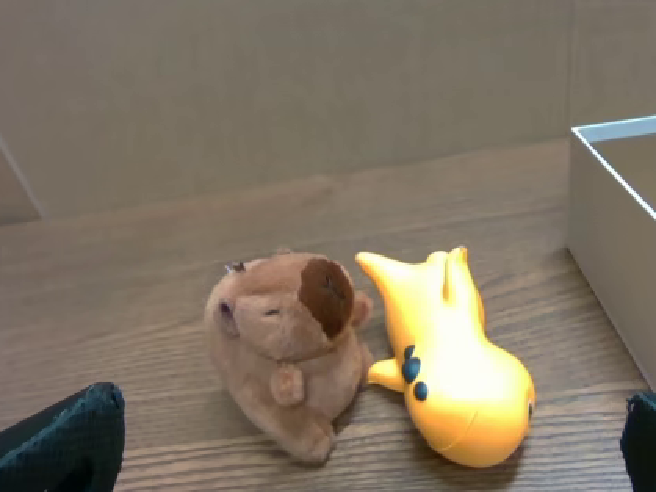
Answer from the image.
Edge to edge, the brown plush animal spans 9.9 centimeters.
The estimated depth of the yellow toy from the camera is 23.9 centimeters.
